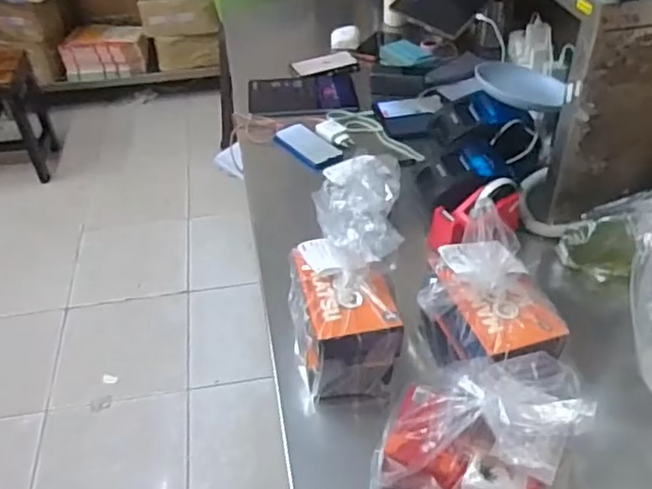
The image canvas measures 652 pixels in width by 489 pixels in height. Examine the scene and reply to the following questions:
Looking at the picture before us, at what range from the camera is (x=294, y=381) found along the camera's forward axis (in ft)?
2.881

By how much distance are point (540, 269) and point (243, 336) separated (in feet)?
3.487

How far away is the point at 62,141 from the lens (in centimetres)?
268.7

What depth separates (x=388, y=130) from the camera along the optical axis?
51.88 inches

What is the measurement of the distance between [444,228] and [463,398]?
1.301 feet

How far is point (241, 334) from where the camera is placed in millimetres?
1900

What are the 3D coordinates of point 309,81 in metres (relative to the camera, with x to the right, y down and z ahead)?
(-0.039, -0.387, 1.477)

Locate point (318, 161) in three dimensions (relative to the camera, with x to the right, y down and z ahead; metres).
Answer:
(-0.014, -0.166, 1.233)

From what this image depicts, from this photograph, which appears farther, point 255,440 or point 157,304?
point 157,304

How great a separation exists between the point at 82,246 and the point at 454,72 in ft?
4.731

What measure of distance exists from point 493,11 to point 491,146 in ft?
2.010

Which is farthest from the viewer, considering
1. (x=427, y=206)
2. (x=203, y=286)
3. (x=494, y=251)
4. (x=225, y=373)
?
(x=203, y=286)

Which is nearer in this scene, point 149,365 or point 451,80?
point 451,80

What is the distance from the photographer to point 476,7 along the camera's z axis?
5.243 feet

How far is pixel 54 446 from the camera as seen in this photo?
1.605 m

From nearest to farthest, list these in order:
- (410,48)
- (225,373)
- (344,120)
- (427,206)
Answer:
(427,206)
(344,120)
(410,48)
(225,373)

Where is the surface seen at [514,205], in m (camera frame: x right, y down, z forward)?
(0.315, -0.065, 1.042)

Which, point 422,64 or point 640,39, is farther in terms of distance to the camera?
point 422,64

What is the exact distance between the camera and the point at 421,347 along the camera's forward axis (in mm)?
924

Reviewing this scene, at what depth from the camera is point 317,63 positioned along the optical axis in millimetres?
1551

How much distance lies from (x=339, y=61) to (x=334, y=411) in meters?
0.990

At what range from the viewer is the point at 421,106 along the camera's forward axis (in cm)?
138.7

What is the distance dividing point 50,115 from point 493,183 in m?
2.222
